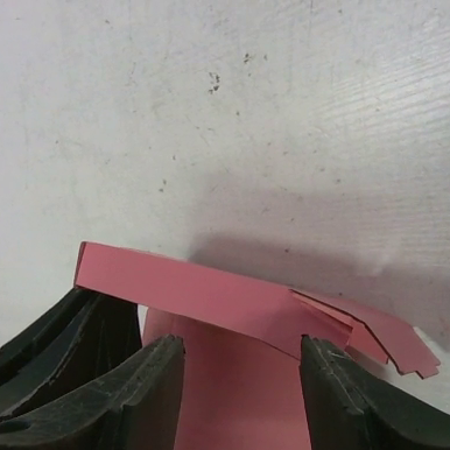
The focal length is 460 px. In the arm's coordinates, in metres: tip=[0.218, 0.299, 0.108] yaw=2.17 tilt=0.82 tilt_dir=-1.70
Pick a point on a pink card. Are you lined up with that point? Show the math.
Pink card: at (241, 434)
Spot straight below the gripper: (292, 290)
Offset right in the picture ≈ -0.051 m
Offset up in the picture ≈ -0.117 m
Picture right, in the arm's axes = (cos(yaw), sin(yaw)) = (cos(2.17), sin(2.17)) = (-0.564, 0.826)
Picture up, in the arm's axes = (-sin(yaw), cos(yaw)) = (-0.826, -0.564)
Move = offset right × picture right + offset up × picture up = -0.051 × (-0.564, 0.826) + (-0.117) × (-0.826, -0.564) = (0.125, 0.024) m
Target = tip + move = (0.218, 0.299) + (0.125, 0.024) = (0.343, 0.323) m
Distance to move = √(0.125² + 0.024²) = 0.127 m
Lined up (within 0.02 m)? 0.127 ≥ 0.02, so no
